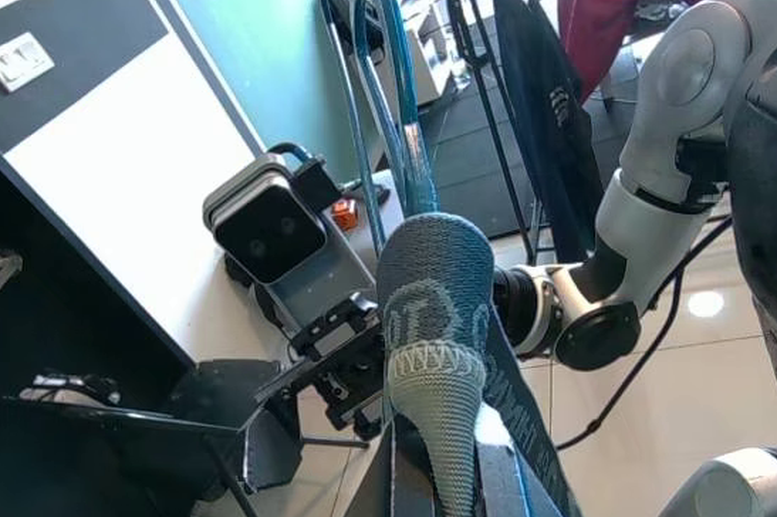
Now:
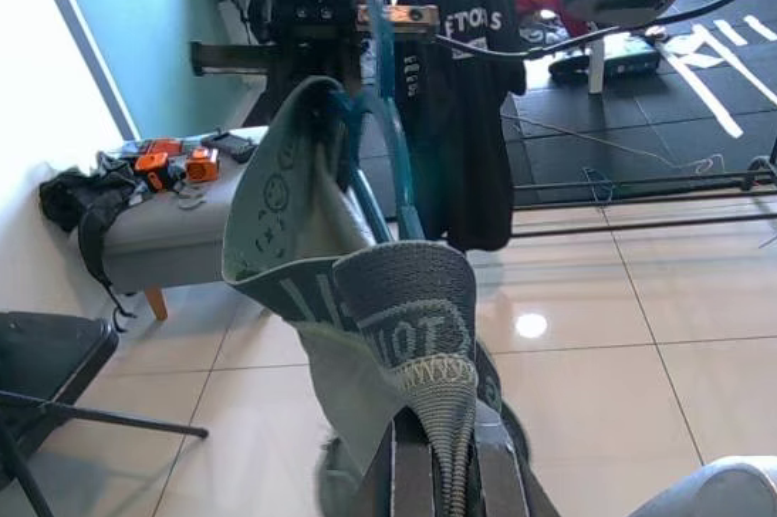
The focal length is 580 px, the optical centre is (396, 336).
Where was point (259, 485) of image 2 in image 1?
hidden
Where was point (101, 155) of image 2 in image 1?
hidden
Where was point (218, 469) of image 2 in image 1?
hidden
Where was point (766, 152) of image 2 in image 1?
out of view
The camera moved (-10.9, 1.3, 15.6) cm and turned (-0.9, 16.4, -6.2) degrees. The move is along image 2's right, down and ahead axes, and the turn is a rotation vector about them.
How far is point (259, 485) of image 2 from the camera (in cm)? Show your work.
Match in image 1: hidden, so can't triangulate
Depth by eye ≈ 120.0 cm
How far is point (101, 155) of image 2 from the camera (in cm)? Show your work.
Match in image 1: hidden, so can't triangulate
Depth by eye ≈ 142.0 cm
